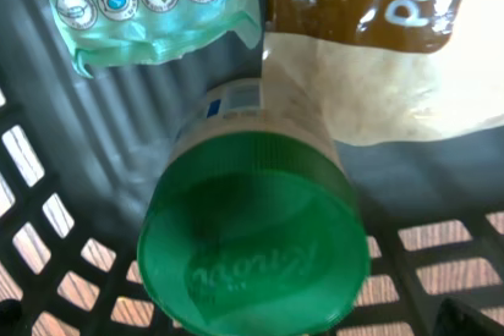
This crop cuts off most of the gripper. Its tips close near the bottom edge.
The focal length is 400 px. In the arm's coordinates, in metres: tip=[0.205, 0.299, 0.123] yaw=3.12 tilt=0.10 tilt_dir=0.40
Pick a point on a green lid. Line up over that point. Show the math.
Green lid: pixel (253, 255)
Going straight down, the gripper lands at: (211, 265)
Offset right in the picture ≈ 0.012 m
Offset up in the picture ≈ 0.004 m
Picture right, in the arm's axes = (cos(yaw), sin(yaw)) = (cos(3.12), sin(3.12)) = (-1.000, 0.022)
Picture up, in the arm's axes = (-sin(yaw), cos(yaw)) = (-0.022, -1.000)
Move = offset right * picture right + offset up * picture up = 0.012 * (-1.000, 0.022) + 0.004 * (-0.022, -1.000) = (-0.012, -0.004) m
Goal = tip + move = (0.205, 0.299) + (-0.012, -0.004) = (0.193, 0.295) m
Distance to move = sqrt((-0.012)^2 + (-0.004)^2) = 0.013 m
Lined up to begin with (within 0.02 m)? 0.013 < 0.02, so yes
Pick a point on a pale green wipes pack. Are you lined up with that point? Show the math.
Pale green wipes pack: pixel (142, 11)
Going straight down, the gripper lands at: (211, 265)
Offset right in the picture ≈ -0.031 m
Offset up in the picture ≈ 0.061 m
Picture right, in the arm's axes = (cos(yaw), sin(yaw)) = (cos(3.12), sin(3.12)) = (-1.000, 0.022)
Picture up, in the arm's axes = (-sin(yaw), cos(yaw)) = (-0.022, -1.000)
Move = offset right * picture right + offset up * picture up = -0.031 * (-1.000, 0.022) + 0.061 * (-0.022, -1.000) = (0.030, -0.062) m
Goal = tip + move = (0.205, 0.299) + (0.030, -0.062) = (0.235, 0.237) m
Distance to move = sqrt(0.030^2 + (-0.062)^2) = 0.069 m
Lined up (within 0.02 m)? 0.069 >= 0.02, so no
